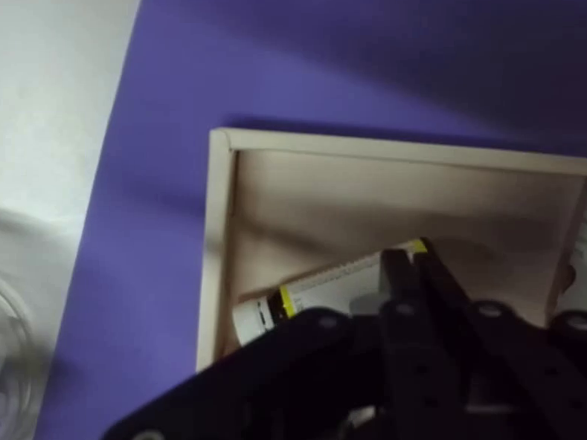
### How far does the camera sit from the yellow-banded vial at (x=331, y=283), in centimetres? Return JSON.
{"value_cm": 19.9}

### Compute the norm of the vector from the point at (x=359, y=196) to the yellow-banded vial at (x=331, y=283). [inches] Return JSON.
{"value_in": 1.5}

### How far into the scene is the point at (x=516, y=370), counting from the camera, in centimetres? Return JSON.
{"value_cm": 9.5}

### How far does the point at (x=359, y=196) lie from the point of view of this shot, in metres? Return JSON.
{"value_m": 0.212}

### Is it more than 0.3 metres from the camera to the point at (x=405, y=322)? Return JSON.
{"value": false}

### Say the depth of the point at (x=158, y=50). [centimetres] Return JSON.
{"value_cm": 20.0}

